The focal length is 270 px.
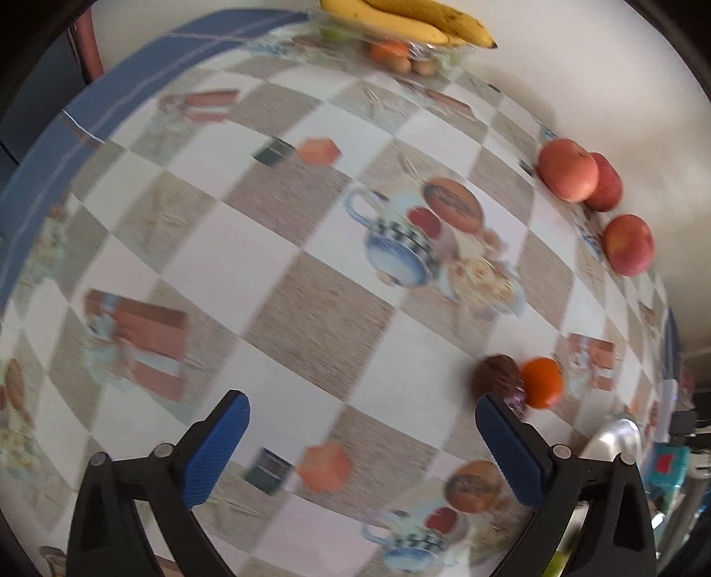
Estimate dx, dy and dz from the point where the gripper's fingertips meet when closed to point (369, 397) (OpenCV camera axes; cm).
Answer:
(0.5, 1.0, 0.8)

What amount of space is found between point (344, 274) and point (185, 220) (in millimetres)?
105

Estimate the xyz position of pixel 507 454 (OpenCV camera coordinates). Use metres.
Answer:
(0.051, 0.049, 0.075)

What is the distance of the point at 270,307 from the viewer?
0.449 feet

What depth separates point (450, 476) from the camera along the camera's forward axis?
0.453 feet

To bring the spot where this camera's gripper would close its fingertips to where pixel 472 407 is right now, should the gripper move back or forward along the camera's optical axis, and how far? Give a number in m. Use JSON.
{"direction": "forward", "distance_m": 0.019}

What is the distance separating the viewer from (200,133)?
0.15m

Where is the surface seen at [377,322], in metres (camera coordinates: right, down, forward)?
(0.010, 0.006, 0.148)

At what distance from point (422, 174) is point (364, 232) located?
0.07 m

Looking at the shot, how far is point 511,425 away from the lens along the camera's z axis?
77 millimetres

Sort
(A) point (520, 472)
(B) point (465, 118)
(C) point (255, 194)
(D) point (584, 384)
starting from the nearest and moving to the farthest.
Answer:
(A) point (520, 472)
(C) point (255, 194)
(D) point (584, 384)
(B) point (465, 118)

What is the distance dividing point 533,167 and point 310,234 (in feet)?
0.80

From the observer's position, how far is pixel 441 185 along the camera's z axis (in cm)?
17.3

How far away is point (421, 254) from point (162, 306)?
0.509 ft

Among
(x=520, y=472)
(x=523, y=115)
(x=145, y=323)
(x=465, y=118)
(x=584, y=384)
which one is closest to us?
(x=520, y=472)

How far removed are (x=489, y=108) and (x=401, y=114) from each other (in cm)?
14.5

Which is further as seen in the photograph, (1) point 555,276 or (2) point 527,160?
(2) point 527,160

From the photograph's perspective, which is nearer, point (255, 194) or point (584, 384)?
point (255, 194)

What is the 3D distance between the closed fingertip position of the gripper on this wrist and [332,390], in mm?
16

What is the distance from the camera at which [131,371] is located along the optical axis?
11.1 cm

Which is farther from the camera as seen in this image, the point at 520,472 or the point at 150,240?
the point at 150,240

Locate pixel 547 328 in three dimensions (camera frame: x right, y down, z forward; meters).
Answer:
(0.142, 0.012, 0.172)

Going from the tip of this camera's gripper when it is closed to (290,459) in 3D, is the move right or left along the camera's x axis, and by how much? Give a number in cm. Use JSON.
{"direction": "left", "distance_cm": 3.5}

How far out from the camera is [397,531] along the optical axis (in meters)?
0.12

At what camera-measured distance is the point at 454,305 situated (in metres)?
0.16

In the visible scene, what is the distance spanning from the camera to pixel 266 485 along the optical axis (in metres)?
0.12

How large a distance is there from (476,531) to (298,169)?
10.78 inches
